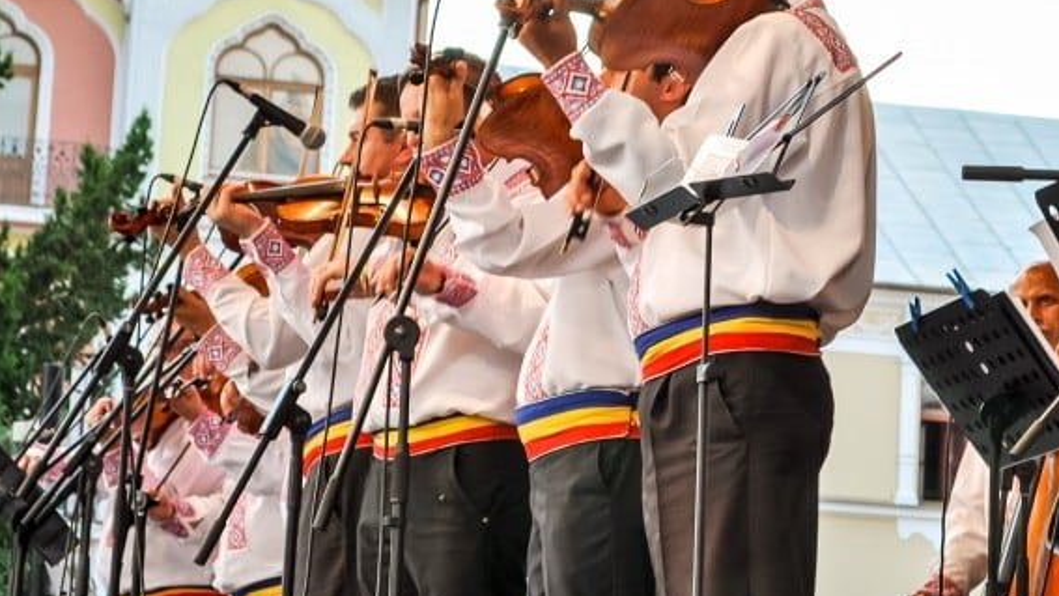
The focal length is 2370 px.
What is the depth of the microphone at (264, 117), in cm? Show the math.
Opposite edges: (217, 82), (324, 141)
True size across the line of sight ≈ 31.0 cm
Apparent size = √((324 − 217)² + (141 − 82)²) = 122 px
Distance = focal length × true size / apparent size = 2370 × 31.0 / 122 = 602.2 cm
